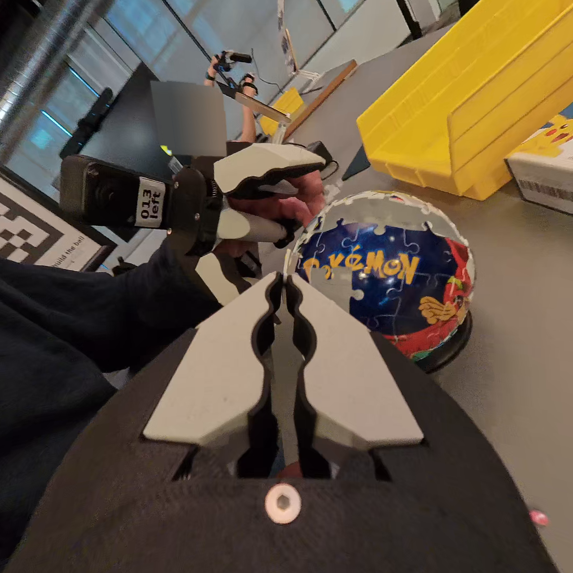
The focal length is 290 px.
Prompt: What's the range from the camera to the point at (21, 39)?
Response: 3459mm

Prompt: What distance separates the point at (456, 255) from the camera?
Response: 169mm

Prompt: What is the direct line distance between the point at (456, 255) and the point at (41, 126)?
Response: 5839mm

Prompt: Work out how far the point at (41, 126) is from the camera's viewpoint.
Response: 4215mm

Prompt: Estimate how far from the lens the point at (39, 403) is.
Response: 245mm

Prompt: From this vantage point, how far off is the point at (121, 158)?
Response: 3278mm

